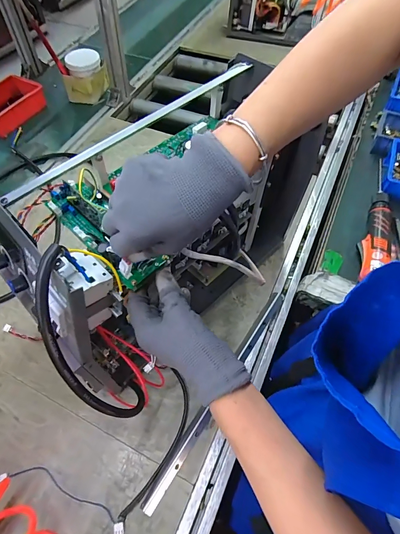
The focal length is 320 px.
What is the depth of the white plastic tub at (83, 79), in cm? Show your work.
Endpoints: (85, 47), (86, 104)
Real span ≈ 16.9 cm
Span in pixels = √((86 − 85)² + (104 − 47)²) = 57 px
Depth = focal length × real span ÷ span in pixels = 320 × 16.9 ÷ 57 = 94.9 cm
